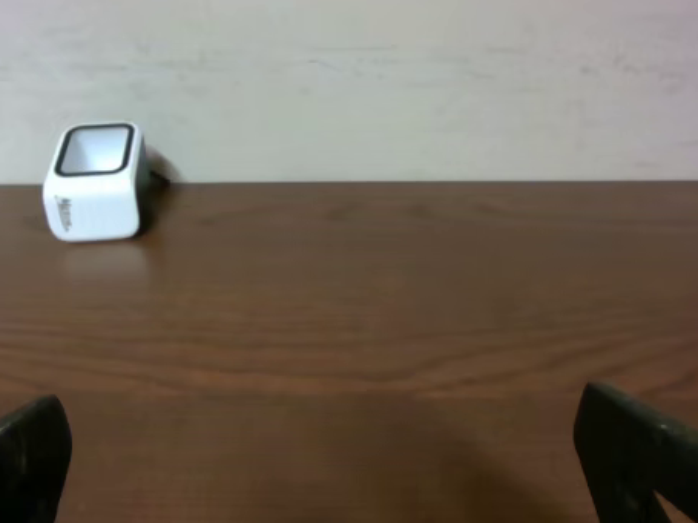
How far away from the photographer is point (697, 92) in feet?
1.880

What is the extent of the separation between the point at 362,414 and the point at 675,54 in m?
0.522

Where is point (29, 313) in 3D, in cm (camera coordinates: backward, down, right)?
(-39.0, 4.3, -26.3)

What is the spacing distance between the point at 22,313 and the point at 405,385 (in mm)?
314

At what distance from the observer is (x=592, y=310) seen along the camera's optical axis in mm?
401

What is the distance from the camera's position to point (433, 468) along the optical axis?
10.96 inches

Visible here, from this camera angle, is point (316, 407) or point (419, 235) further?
point (419, 235)

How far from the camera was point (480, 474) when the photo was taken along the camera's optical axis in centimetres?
27.7

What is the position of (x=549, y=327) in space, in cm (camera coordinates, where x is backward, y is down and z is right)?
(-38.3, 4.9, 14.9)

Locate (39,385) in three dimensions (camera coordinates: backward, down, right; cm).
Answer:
(-32.3, 8.5, -21.1)

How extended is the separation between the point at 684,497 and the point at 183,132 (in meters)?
0.588

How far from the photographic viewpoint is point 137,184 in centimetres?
48.5

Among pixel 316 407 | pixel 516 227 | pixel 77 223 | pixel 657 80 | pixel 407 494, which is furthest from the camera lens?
pixel 657 80

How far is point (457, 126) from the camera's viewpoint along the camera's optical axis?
1.913 ft

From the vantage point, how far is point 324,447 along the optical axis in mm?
289

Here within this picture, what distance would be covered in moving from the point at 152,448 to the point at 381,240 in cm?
28.7

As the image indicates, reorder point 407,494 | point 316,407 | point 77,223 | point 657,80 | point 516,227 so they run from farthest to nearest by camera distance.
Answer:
point 657,80 → point 516,227 → point 77,223 → point 316,407 → point 407,494

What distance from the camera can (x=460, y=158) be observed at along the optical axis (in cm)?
60.4

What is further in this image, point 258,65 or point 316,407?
point 258,65

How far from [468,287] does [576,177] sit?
291 mm

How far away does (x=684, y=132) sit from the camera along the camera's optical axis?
0.597 meters

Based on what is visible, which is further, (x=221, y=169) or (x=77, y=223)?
(x=221, y=169)
